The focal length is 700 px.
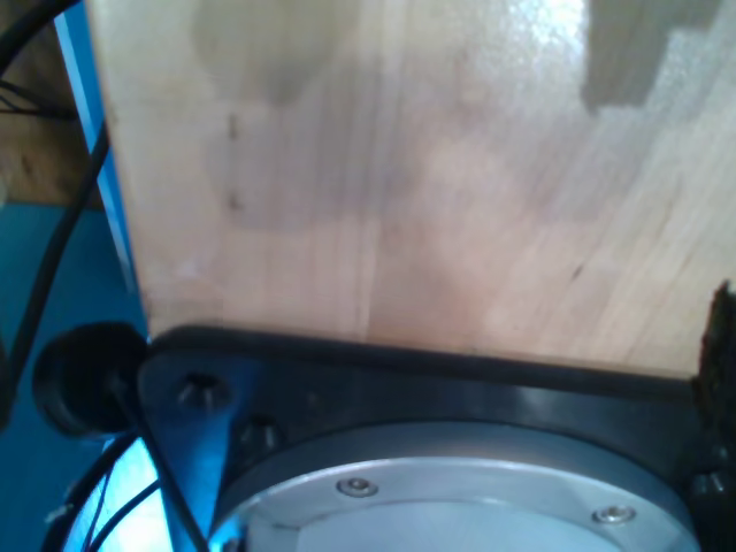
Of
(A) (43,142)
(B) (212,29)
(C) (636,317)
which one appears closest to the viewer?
(B) (212,29)

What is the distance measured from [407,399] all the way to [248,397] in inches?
1.27

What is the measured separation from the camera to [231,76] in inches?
3.90

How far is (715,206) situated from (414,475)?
0.074 meters

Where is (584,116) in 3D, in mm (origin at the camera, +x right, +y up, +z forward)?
(31, 23, 99)

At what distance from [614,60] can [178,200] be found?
6.9cm

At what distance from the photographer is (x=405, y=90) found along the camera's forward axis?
0.099m

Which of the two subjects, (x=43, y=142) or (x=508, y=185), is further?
(x=43, y=142)

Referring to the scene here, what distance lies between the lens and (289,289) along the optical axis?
12.8 cm

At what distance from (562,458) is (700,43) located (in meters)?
0.079

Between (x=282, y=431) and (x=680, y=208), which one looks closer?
(x=680, y=208)

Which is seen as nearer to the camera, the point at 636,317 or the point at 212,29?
the point at 212,29

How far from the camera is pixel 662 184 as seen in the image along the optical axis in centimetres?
10.6

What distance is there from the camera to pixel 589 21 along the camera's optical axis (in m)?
0.090

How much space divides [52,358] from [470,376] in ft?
0.275

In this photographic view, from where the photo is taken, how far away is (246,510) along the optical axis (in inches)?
5.95

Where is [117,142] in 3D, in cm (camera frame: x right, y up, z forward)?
(-3.8, 2.1, 10.8)

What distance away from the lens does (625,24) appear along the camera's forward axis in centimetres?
9.0

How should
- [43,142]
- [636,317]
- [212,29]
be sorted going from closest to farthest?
[212,29] → [636,317] → [43,142]

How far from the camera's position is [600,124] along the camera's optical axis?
10.0 centimetres

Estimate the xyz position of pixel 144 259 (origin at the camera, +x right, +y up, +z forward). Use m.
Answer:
(-0.039, 0.004, 0.125)

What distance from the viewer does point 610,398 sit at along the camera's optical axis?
0.441 feet

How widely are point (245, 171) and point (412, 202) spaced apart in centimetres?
2.7
